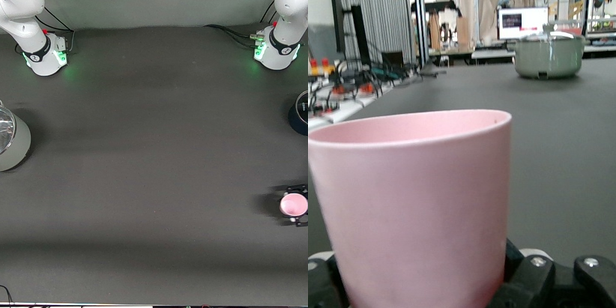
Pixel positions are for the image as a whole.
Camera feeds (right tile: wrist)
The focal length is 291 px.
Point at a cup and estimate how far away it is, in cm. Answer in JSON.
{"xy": [416, 206], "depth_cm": 9.4}
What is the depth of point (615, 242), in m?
0.239
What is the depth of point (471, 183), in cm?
9.9
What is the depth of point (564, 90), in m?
0.833
